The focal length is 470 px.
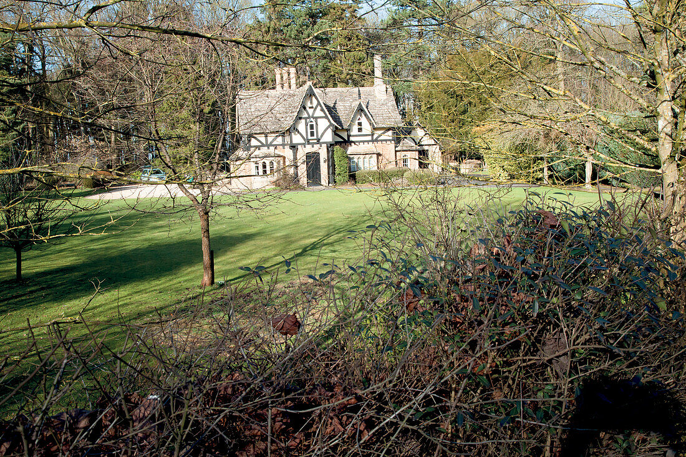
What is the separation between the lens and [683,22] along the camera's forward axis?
441 cm

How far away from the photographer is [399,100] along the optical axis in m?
45.8

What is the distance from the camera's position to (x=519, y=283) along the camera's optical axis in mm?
2543

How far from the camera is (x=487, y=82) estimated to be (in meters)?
5.60

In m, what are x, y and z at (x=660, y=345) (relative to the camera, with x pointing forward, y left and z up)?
(2.77, -1.89, -0.70)

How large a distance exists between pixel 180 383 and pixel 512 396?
173cm

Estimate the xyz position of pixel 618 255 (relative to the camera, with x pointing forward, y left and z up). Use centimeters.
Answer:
(287, -170, -17)

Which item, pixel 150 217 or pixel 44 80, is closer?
pixel 44 80

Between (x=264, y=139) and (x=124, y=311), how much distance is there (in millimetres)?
32927

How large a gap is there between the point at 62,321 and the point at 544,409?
8.25 feet

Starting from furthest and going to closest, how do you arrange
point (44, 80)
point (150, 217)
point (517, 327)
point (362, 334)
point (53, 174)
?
point (150, 217)
point (44, 80)
point (53, 174)
point (362, 334)
point (517, 327)

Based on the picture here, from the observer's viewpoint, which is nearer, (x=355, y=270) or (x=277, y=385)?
(x=277, y=385)

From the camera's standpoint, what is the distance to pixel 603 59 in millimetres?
4652

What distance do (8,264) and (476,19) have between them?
566 inches

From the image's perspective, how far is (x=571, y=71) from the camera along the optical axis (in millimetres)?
9797

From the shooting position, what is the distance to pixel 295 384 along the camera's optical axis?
2086 millimetres

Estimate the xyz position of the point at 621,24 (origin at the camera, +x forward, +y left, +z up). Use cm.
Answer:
(523, -313, 229)

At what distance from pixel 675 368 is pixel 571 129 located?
751 inches

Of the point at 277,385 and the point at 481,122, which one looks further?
the point at 481,122

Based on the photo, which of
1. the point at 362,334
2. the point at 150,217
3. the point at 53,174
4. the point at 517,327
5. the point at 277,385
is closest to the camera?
the point at 277,385

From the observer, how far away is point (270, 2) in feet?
15.5

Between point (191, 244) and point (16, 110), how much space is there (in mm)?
8967

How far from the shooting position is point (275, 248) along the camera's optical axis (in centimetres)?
1452
